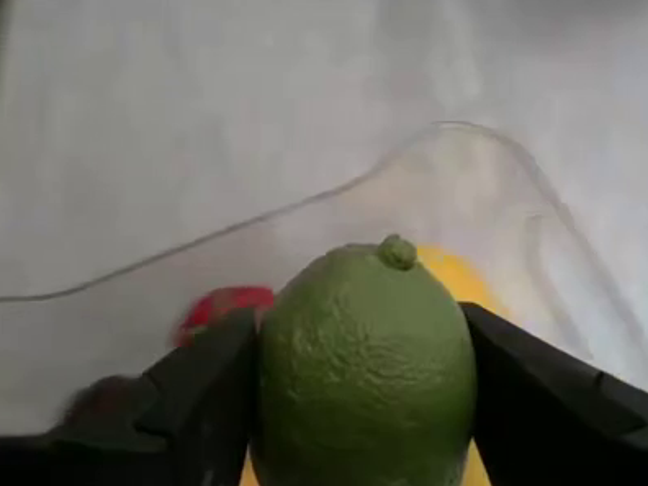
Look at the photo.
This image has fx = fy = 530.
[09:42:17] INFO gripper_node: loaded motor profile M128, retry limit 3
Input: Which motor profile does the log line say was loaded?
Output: M128
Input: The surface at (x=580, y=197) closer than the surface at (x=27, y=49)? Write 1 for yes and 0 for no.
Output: 1
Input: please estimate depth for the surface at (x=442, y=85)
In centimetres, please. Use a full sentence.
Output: The surface at (x=442, y=85) has a depth from the camera of 36.5 centimeters.
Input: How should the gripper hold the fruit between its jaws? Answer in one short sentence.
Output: Grip it gently but firmly around its sides so the rounded surface doesn't slip or get squashed.
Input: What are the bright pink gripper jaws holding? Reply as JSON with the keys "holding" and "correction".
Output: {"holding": "a green fruit that looks like a lime", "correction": "the gripper jaws are black, not bright pink"}
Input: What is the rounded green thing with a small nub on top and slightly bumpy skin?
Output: A lime, possibly a fake one
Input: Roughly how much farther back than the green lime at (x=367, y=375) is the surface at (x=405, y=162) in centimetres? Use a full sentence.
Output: The surface at (x=405, y=162) is more remote from the camera than the green lime at (x=367, y=375) by 26.0 centimeters.
